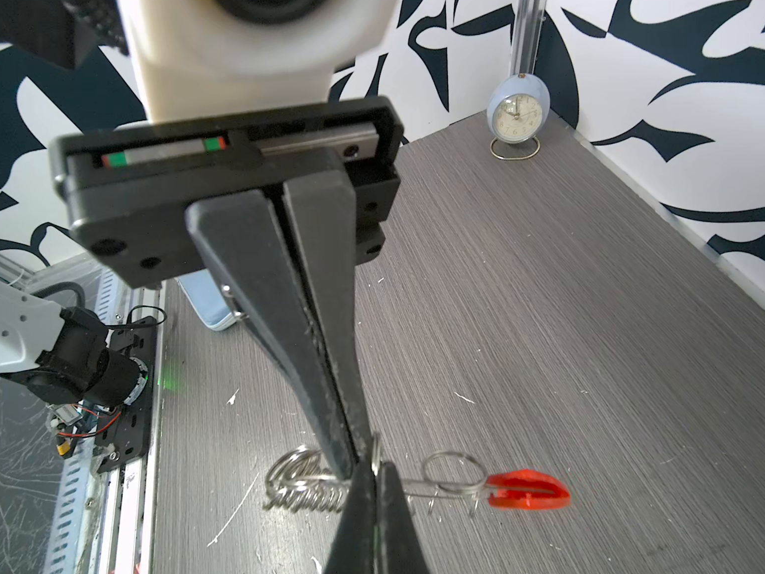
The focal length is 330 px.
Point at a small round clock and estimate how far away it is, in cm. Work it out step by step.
Location: (518, 108)
Endpoints: (487, 109), (544, 123)
Size in pixels = √((544 - 487)² + (123 - 109)²) = 59 px
True size ≈ 8.7 cm
Depth = focal length × true size / size in pixels = 330 × 8.7 / 59 = 48.7 cm
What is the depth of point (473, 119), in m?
0.614
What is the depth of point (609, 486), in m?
0.311
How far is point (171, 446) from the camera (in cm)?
41.8
